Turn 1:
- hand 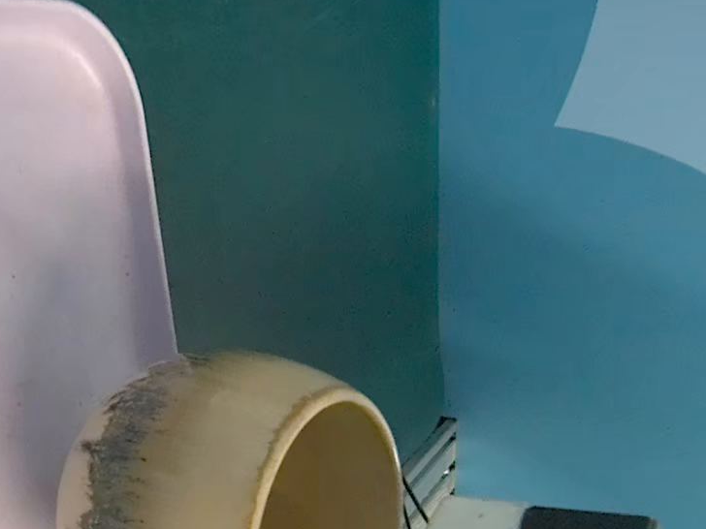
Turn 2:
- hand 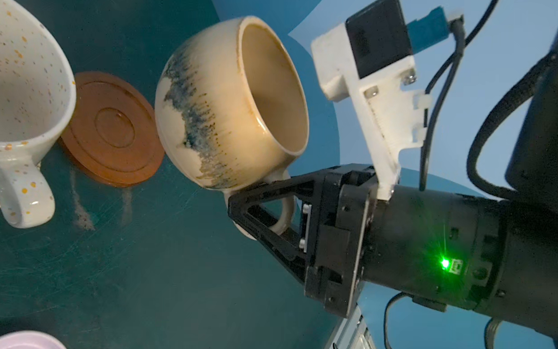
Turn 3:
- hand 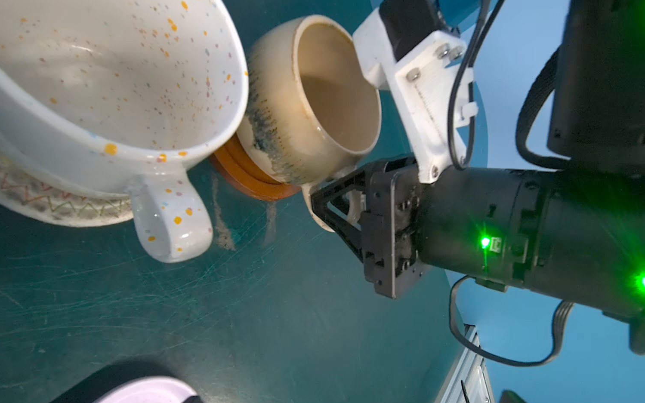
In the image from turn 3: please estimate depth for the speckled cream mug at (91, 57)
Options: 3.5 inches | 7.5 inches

7.5 inches

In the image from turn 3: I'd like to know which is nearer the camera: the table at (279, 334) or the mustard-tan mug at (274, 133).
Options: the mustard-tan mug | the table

the mustard-tan mug

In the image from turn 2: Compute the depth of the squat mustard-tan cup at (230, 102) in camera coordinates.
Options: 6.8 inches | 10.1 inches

6.8 inches

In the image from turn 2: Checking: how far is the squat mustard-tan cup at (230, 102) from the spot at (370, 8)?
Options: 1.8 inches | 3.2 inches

3.2 inches

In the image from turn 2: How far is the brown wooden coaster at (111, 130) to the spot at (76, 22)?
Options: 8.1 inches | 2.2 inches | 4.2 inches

4.2 inches

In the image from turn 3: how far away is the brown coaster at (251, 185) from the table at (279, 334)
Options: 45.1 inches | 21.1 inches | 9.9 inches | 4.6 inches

4.6 inches

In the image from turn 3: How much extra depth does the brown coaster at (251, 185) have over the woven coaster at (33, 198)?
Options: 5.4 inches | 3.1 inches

3.1 inches

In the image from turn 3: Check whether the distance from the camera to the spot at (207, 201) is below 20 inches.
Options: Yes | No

Yes

